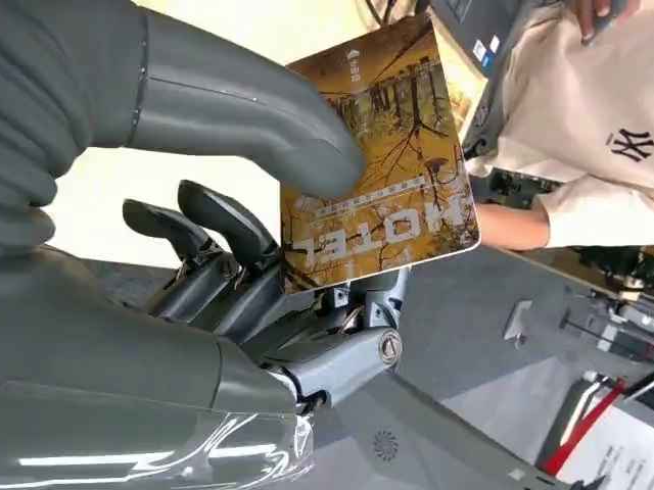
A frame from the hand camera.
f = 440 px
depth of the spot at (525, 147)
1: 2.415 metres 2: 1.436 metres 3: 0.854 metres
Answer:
3
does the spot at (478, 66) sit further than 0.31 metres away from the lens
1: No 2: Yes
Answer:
2
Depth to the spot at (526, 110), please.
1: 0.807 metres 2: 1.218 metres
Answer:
1
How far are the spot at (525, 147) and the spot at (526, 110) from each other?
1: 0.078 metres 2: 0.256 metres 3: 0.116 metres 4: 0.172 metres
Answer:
1
